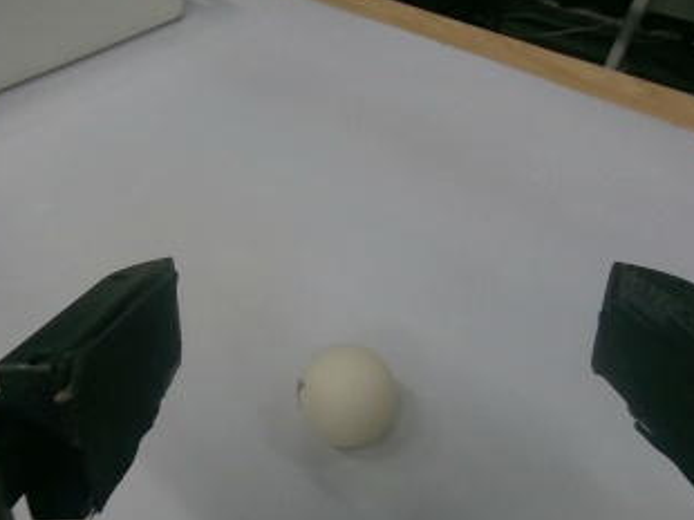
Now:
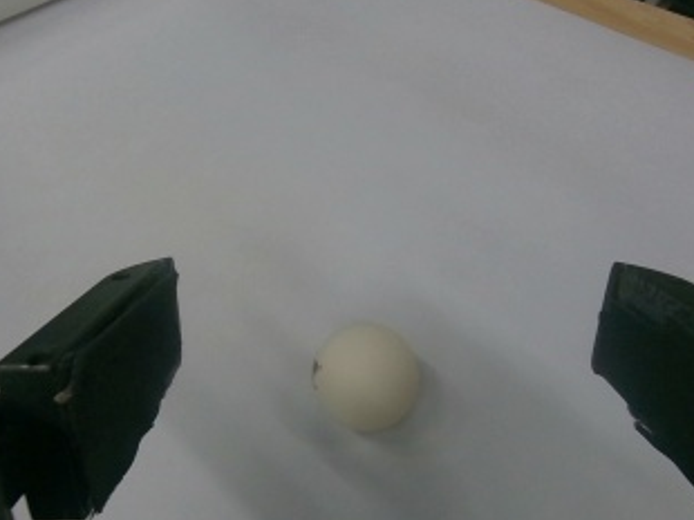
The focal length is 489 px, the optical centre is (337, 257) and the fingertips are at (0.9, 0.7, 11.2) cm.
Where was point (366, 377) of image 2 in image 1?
[349, 393]
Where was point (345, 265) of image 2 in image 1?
[329, 295]
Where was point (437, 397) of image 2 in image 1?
[418, 416]
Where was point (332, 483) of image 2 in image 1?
[316, 498]
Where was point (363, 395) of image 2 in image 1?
[346, 410]
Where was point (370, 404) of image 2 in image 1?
[353, 418]
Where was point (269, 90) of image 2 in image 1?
[257, 141]
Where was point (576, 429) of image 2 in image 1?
[559, 444]
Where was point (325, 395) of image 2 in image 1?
[309, 412]
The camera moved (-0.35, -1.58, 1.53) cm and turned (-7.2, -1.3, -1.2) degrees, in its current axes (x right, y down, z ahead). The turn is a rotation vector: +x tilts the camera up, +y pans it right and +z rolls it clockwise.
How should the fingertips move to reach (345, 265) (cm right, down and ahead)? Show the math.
In image 1: (329, 295)
Lens distortion: small
Without the rotation = (329, 295) rotated by (7.2, 1.3, 1.2) degrees = (340, 233)
Parallax in y = 233 − 265 = -32 px
Pixels from centre = 233 − 257 = -24 px
Depth = (focal length × move down − pixels from centre × move ahead) ÷ parallax = (489 × (-1.58) − (-24) × 1.53) ÷ (-32) = (-772.62 − (-36.72)) ÷ (-32) = -735.9 ÷ (-32) = 23.0 cm
Right of the camera = (x − centre x) × depth ÷ focal length = (345 − 337) × 23.0 ÷ 489 = 0.4 cm
Down from the camera = (y − centre y) × depth ÷ focal length = (265 − 257) × 23.0 ÷ 489 = 0.4 cm
From the fingertips = (right, down, depth) − fingertips = (0.4, 0.4, 23.0) − (0.9, 0.7, 11.2) = (-0.5, -0.3, 11.8) cm
Between the fingers? no
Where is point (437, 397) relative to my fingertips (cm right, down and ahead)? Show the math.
In image 1: (418, 416)
Lens distortion: small
Without the rotation = (418, 416) rotated by (7.2, 1.3, 1.2) degrees = (424, 353)
Parallax in y = 353 − 397 = -44 px
Pixels from centre = 353 − 257 = 96 px
Depth = (focal length × move down − pixels from centre × move ahead) ÷ parallax = (489 × (-1.58) − 96 × 1.53) ÷ (-44) = (-772.62 − 146.88) ÷ (-44) = -919.5 ÷ (-44) = 20.9 cm
Right of the camera = (x − centre x) × depth ÷ focal length = (437 − 337) × 20.9 ÷ 489 = 4.3 cm
Down from the camera = (y − centre y) × depth ÷ focal length = (397 − 257) × 20.9 ÷ 489 = 6.0 cm
From the fingertips = (right, down, depth) − fingertips = (4.3, 6.0, 20.9) − (0.9, 0.7, 11.2) = (3.4, 5.3, 9.7) cm
Between the fingers? no
